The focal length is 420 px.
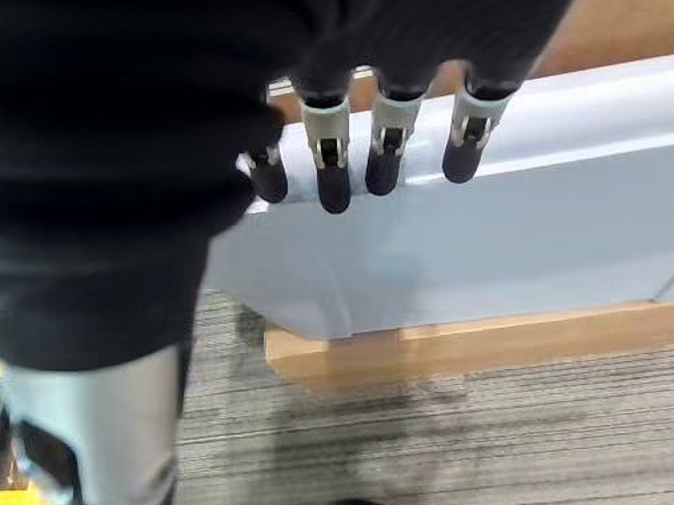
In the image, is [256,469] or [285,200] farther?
[256,469]

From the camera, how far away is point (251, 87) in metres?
0.070

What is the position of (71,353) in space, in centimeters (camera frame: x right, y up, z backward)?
(-5.3, -2.0, -8.1)

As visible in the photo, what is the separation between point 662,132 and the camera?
176 millimetres

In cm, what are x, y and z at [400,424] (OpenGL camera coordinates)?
(8.4, -23.1, -55.4)

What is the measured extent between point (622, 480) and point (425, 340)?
329 mm

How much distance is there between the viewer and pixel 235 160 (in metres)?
0.074

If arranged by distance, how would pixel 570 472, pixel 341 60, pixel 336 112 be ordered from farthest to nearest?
pixel 570 472 > pixel 336 112 > pixel 341 60

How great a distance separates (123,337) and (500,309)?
0.358 metres

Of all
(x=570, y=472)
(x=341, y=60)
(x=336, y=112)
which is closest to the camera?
(x=341, y=60)

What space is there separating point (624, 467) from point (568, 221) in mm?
450

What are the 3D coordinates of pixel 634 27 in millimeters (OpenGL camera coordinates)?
(122, 92, -174)

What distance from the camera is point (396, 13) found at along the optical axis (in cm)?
7.2

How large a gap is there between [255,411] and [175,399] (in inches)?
20.42

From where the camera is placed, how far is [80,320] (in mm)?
79

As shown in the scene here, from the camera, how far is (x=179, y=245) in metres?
0.080

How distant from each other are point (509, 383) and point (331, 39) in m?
0.591

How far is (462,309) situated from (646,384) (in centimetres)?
37.1

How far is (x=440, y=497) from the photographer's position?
1.674 feet

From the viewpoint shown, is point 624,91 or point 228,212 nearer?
point 228,212

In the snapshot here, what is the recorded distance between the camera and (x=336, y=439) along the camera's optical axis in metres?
0.554

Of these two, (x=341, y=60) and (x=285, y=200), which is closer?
(x=341, y=60)

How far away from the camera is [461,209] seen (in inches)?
8.37
